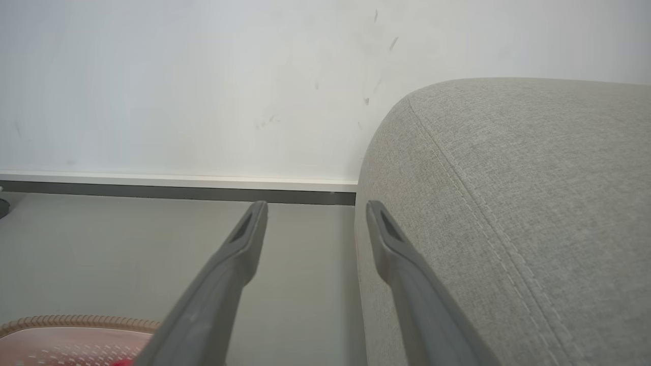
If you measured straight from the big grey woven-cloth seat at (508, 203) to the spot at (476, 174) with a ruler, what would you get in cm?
roughly 3.0 centimetres
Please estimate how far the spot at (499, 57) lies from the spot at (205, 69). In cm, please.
roughly 48.4 centimetres
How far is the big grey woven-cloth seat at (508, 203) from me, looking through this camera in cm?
roughly 12.9 centimetres
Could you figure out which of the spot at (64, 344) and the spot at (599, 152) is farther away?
the spot at (64, 344)
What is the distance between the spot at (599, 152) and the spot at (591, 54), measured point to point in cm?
roughly 41.3 centimetres
